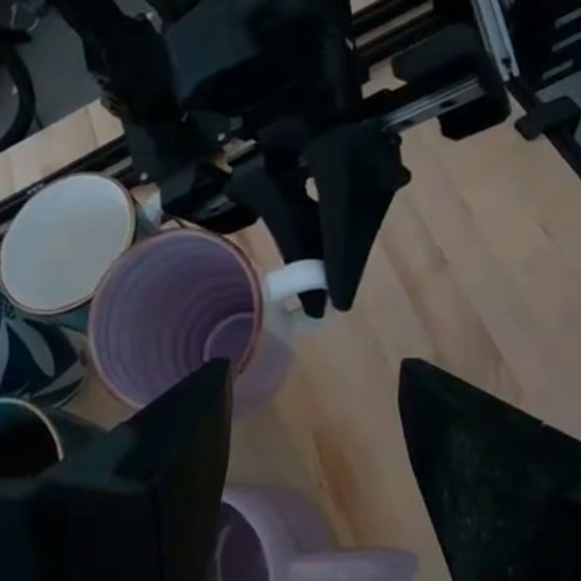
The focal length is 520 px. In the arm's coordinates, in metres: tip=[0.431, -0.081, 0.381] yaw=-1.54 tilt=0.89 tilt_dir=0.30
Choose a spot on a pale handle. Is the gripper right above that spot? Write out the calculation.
Pale handle: pixel (300, 276)
Going straight down, the gripper lands at: (437, 527)
Gap right in the image ≈ -0.031 m
Gap up in the image ≈ 0.085 m
Image right, in the arm's axes = (cos(yaw), sin(yaw)) = (cos(-1.54), sin(-1.54)) = (0.031, -1.000)
Image up, in the arm's axes = (-sin(yaw), cos(yaw)) = (1.000, 0.031)
Move = gap right × image right + gap up × image up = -0.031 × (0.031, -1.000) + 0.085 × (1.000, 0.031) = (0.084, 0.034) m
Target = tip + move = (0.431, -0.081) + (0.084, 0.034) = (0.515, -0.047) m
Distance to move = √(0.084² + 0.034²) = 0.091 m
Lined up (within 0.02 m)? 0.091 ≥ 0.02, so no
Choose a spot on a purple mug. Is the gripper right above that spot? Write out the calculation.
Purple mug: pixel (271, 530)
Going straight down, the gripper lands at: (437, 527)
Gap right in the image ≈ -0.061 m
Gap up in the image ≈ -0.016 m
Image right, in the arm's axes = (cos(yaw), sin(yaw)) = (cos(-1.54), sin(-1.54)) = (0.031, -1.000)
Image up, in the arm's axes = (-sin(yaw), cos(yaw)) = (1.000, 0.031)
Move = gap right × image right + gap up × image up = -0.061 × (0.031, -1.000) + (-0.016) × (1.000, 0.031) = (-0.018, 0.061) m
Target = tip + move = (0.431, -0.081) + (-0.018, 0.061) = (0.413, -0.020) m
Distance to move = √((-0.018)² + 0.061²) = 0.064 m
Lined up (within 0.02 m)? 0.064 ≥ 0.02, so no
